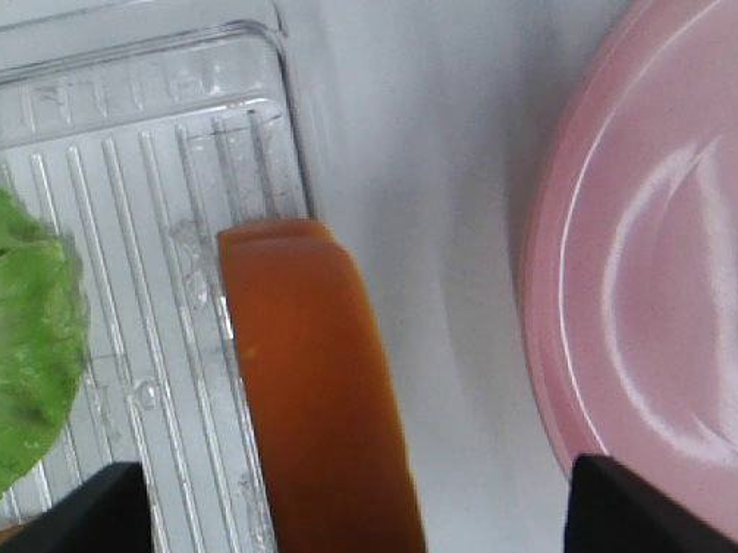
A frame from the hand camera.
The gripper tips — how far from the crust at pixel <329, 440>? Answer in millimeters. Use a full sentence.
Distance from the claw tips to the crust at pixel <329, 440> is estimated at 38 mm.
